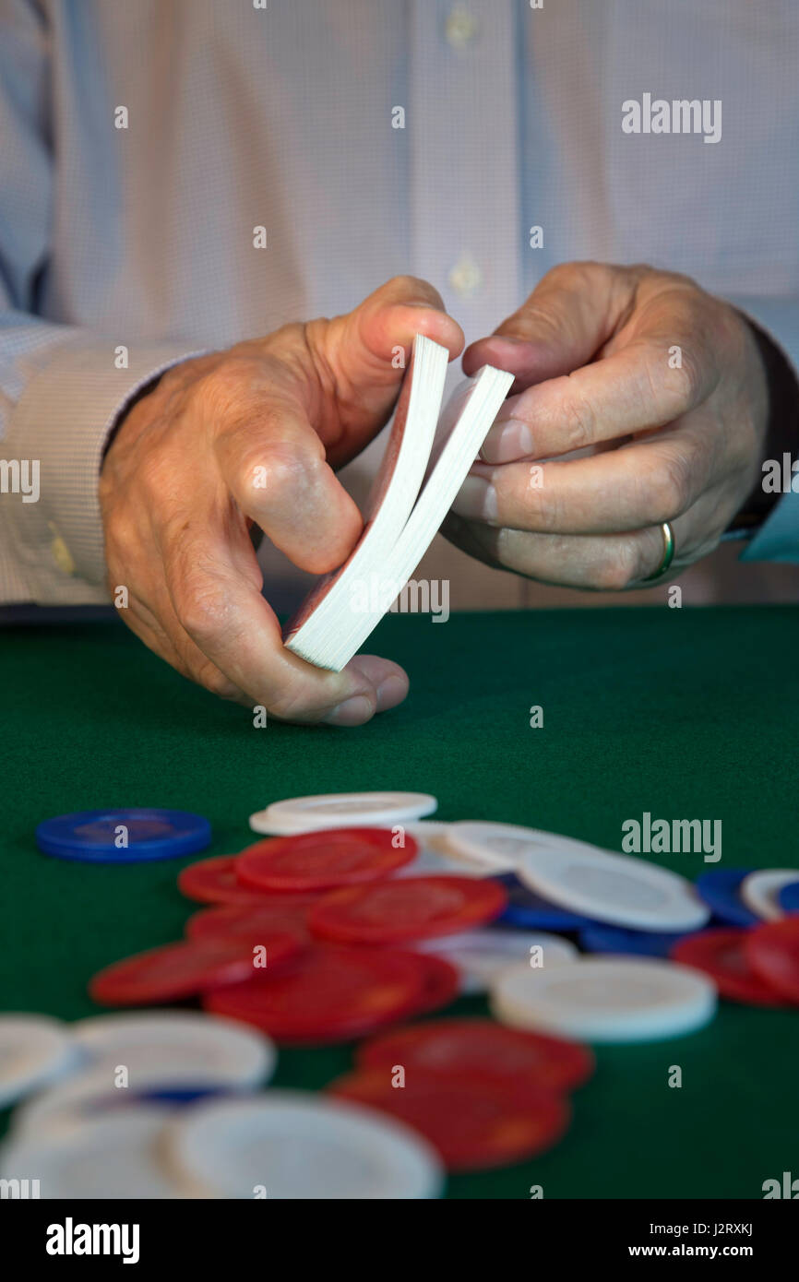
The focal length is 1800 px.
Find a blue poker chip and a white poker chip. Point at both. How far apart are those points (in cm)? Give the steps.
Blue poker chip: pixel (124, 835), depth ≈ 38.4 cm
White poker chip: pixel (302, 1150), depth ≈ 27.5 cm
Gap across the image ≈ 5.7 cm
Depth gap = 38.4 - 27.5 = 10.9 cm
Total distance = √(gap across the image² + depth gap²) = √(5.7² + 10.9²) = 12.3 cm
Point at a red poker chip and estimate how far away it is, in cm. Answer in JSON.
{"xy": [464, 1113], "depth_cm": 28.6}
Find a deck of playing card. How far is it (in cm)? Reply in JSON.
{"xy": [401, 504], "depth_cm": 44.8}
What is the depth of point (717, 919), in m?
0.348
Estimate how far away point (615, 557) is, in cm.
53.2
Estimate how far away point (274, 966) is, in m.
0.324
